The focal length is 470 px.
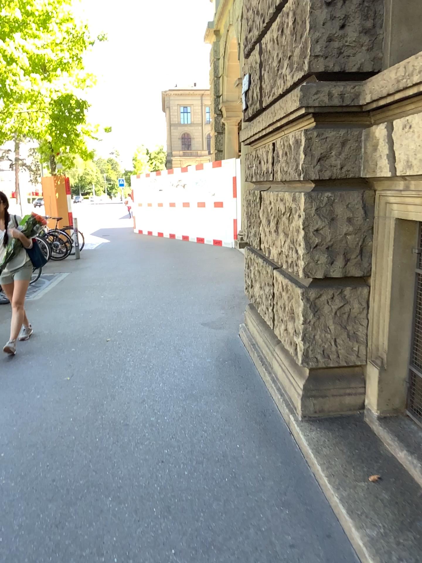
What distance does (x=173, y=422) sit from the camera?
286 cm

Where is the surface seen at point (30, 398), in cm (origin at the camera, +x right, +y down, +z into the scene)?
(-129, 84, 333)

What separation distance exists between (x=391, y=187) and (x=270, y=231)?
109 centimetres

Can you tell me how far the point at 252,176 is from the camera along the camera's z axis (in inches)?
144

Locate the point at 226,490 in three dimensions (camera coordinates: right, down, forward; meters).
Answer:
(0.07, 0.98, 2.19)

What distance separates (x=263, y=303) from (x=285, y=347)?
740 mm

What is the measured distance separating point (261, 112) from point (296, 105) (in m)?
0.79

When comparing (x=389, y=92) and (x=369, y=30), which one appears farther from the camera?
(x=369, y=30)

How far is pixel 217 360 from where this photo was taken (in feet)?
12.7

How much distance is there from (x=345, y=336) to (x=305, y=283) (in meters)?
0.39

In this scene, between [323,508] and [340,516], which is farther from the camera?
[323,508]

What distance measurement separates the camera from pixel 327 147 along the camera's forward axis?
2.37 meters

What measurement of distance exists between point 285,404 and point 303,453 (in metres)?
0.52

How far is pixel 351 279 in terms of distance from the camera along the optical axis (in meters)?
2.53

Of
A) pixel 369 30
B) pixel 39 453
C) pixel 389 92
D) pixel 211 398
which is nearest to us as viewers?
pixel 389 92

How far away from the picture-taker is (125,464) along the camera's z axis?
2.45 m

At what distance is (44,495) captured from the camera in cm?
224

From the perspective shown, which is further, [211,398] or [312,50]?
[211,398]

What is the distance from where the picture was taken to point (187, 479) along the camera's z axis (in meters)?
2.29

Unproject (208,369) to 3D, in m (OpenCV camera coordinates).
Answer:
(-0.02, 0.70, 3.67)

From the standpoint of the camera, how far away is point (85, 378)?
3.62m

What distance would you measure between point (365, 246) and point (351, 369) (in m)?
0.72

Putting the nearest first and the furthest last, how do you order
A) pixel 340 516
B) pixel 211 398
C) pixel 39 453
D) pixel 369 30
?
pixel 340 516
pixel 369 30
pixel 39 453
pixel 211 398
